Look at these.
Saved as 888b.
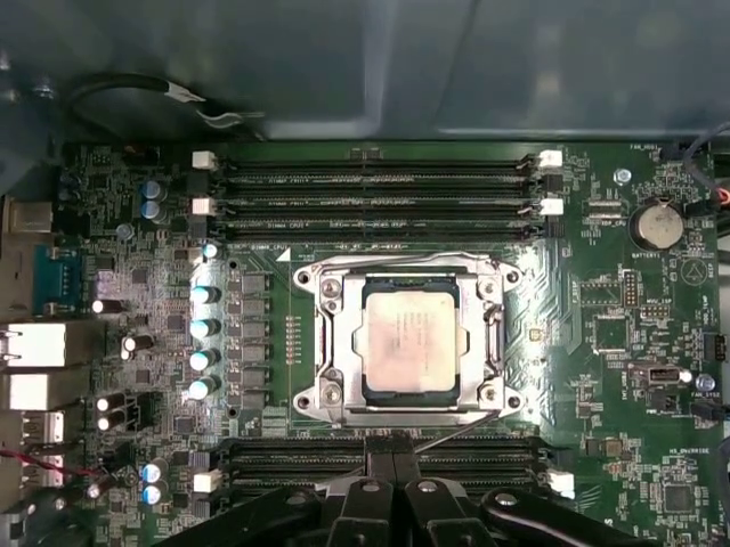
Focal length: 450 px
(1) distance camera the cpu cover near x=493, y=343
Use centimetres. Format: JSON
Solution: {"value_cm": 20}
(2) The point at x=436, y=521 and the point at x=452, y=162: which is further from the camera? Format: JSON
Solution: {"value": "point at x=452, y=162"}
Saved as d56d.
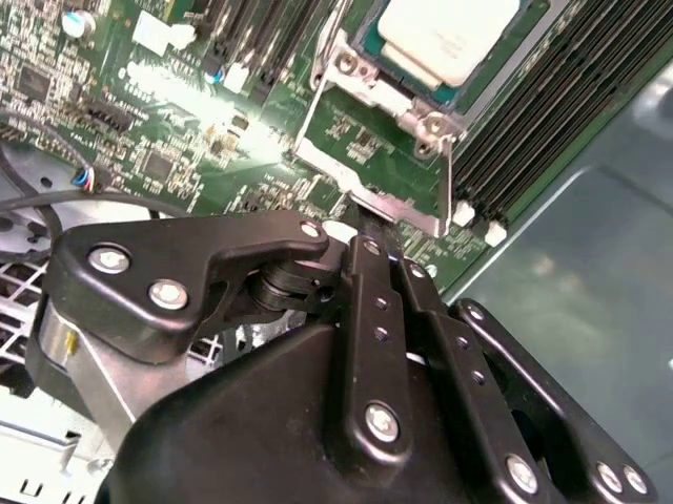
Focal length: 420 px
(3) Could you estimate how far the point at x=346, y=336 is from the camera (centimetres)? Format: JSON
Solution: {"value_cm": 8}
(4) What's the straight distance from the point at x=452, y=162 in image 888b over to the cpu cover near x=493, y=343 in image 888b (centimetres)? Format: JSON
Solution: {"value_cm": 8}
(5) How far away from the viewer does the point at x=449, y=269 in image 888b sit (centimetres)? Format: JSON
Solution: {"value_cm": 20}
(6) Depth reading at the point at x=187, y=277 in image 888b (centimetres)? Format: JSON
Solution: {"value_cm": 20}
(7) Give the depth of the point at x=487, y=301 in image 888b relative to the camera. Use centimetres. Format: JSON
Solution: {"value_cm": 20}
